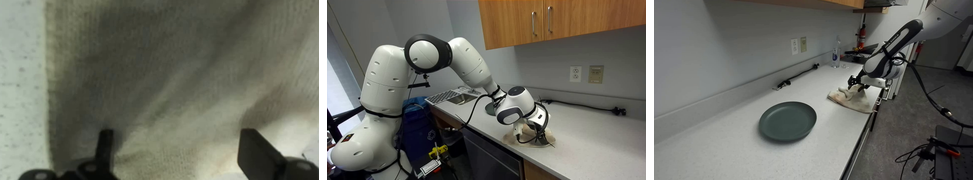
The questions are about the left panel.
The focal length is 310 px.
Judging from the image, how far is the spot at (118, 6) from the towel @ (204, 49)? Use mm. It comes to 46 mm.
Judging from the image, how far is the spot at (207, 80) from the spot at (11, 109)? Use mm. It comes to 91 mm.
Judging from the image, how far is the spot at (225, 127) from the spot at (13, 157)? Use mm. It comes to 115 mm.
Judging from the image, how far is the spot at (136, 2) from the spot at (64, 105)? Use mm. It comes to 53 mm.
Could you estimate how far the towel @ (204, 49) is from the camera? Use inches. It's 5.5 in away.
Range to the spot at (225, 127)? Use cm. Roughly 18.0 cm from the viewpoint.
